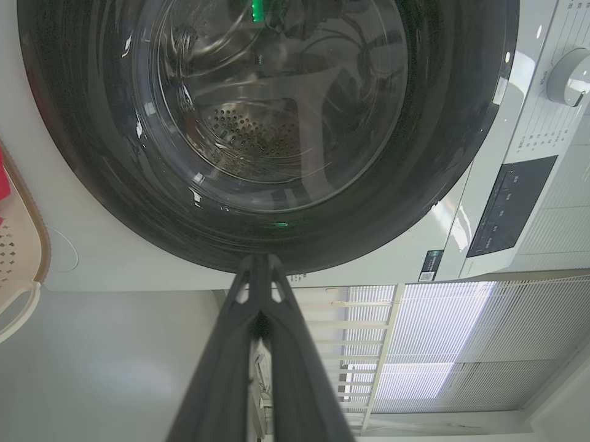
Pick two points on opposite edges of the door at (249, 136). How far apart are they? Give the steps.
True size ≈ 46.2 cm
Opposite edges: (51, 136), (485, 136)
Apparent size = 485 − 51 = 434 px
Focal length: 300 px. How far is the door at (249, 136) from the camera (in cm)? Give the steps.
Distance = focal length × true size / apparent size = 300 × 46.2 / 434 = 31.9 cm
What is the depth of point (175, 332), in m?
1.12
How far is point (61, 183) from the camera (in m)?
0.39
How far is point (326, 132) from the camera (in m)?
0.35
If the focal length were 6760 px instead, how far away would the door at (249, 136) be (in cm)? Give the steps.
Distance = focal length × true size / apparent size = 6760 × 46.2 / 434 = 719.6 cm
